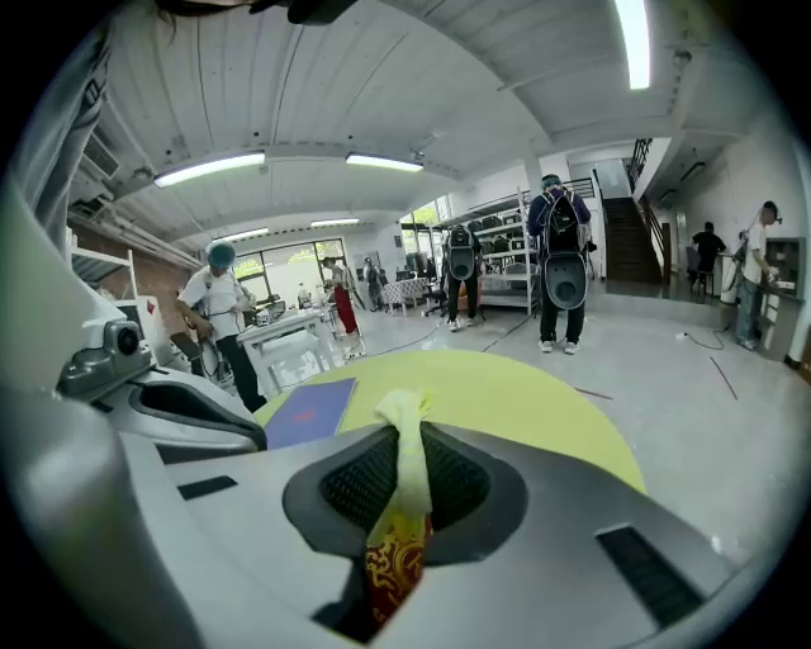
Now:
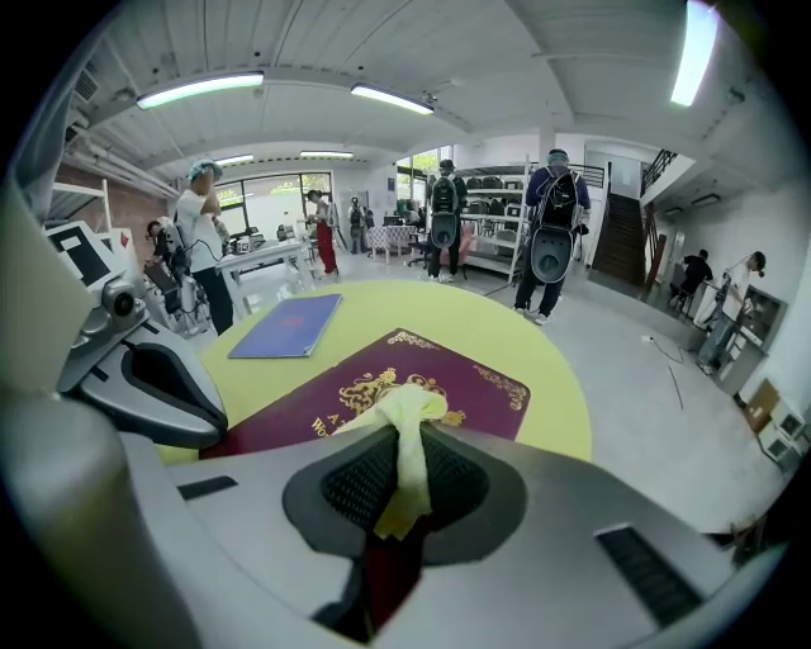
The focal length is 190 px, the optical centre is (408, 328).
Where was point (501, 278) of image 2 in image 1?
[520, 312]
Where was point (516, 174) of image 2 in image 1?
[512, 208]
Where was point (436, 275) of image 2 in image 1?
[454, 321]
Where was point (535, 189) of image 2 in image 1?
[535, 219]
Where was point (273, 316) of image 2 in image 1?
[290, 403]
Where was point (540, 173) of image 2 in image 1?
[537, 202]
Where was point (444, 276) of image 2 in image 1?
[462, 321]
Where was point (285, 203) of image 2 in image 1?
[303, 270]
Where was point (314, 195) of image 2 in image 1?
[329, 262]
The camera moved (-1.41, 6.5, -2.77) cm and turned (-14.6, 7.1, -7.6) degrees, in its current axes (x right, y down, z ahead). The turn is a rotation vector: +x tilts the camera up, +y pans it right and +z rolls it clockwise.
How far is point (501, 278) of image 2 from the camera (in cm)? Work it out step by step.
Same point in image 1: (520, 312)
Lens distortion: too large to triangulate
Depth by eye ≈ 315.6 cm
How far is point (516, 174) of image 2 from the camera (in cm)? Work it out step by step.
Same point in image 1: (512, 208)
Lens distortion: too large to triangulate
Depth by eye ≈ 250.1 cm
